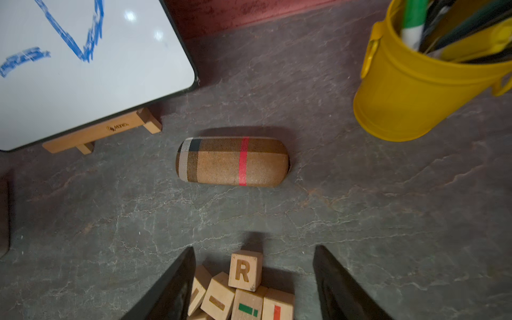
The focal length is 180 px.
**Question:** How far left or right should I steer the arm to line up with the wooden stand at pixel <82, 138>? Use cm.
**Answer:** 28.2 cm left

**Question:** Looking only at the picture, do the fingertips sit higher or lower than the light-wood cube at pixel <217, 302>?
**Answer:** higher

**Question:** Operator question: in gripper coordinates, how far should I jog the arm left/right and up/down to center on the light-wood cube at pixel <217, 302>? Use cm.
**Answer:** 3.8 cm left, 12.6 cm down

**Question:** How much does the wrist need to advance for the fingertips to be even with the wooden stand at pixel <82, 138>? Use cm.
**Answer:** 21.1 cm

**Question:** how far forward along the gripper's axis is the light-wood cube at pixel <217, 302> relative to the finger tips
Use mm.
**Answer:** 43 mm

